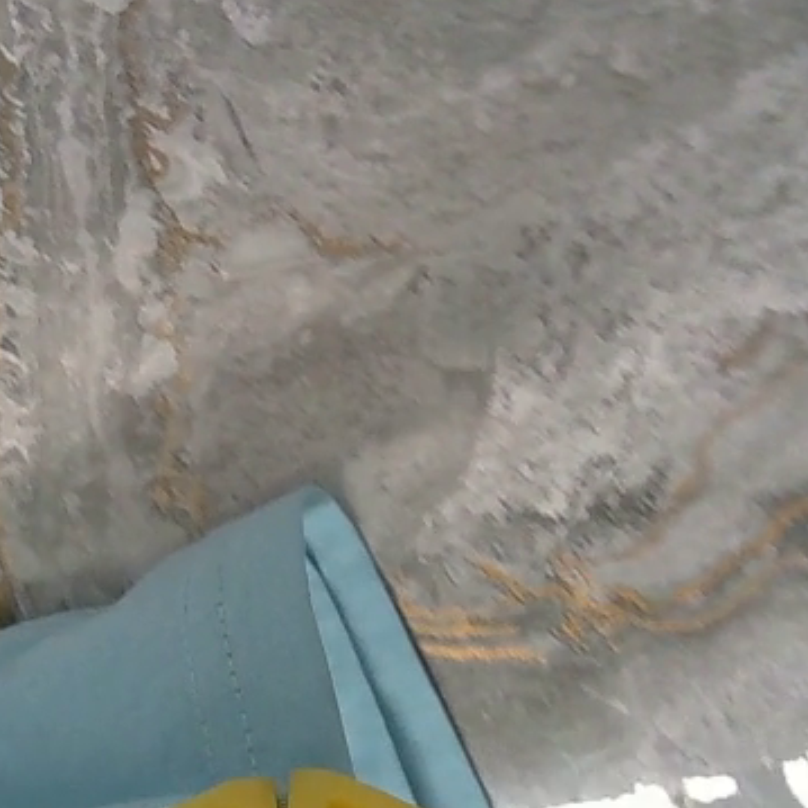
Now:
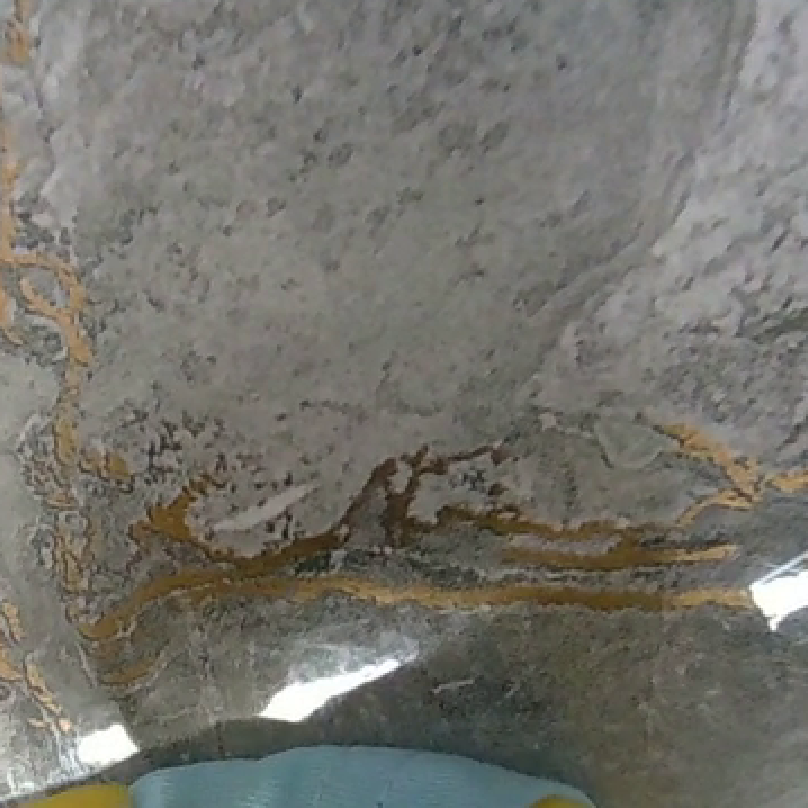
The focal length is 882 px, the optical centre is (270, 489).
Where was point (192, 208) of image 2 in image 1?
[254, 456]
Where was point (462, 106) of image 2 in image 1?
[374, 418]
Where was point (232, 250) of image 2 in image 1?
[272, 475]
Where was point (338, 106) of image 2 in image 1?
[320, 416]
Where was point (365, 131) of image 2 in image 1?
[332, 426]
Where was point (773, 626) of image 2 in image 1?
[542, 669]
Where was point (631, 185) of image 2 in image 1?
[449, 453]
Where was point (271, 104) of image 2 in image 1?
[290, 413]
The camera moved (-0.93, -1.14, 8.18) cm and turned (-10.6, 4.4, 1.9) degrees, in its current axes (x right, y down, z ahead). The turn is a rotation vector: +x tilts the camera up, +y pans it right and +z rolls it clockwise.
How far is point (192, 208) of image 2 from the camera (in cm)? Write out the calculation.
Same point in image 1: (254, 456)
Lens distortion: small
Corrected for the turn = (254, 456) rotated by (10.6, -4.4, -1.9) degrees = (181, 291)
Parallax in y = 291 - 208 = 83 px
Pixels from centre = 291 - 489 = -198 px
Depth = (focal length * move down - pixels from centre * move ahead) / parallax = (882 * (-1.14) - (-198) * 8.18) / 83 = (-1005.48 - (-1619.64)) / 83 = 614.16 / 83 = 7.4 cm
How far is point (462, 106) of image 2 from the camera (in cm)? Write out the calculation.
Same point in image 1: (374, 418)
Lens distortion: small
Corrected for the turn = (374, 418) rotated by (10.6, -4.4, -1.9) degrees = (303, 248)
Parallax in x = 303 - 462 = -159 px
Pixels from centre = 303 - 270 = 33 px
Depth = (focal length * move right - pixels from centre * move ahead) / parallax = (882 * (-0.93) - 33 * 8.18) / (-159) = (-820.26 - 269.94) / (-159) = -1090.2 / (-159) = 6.9 cm
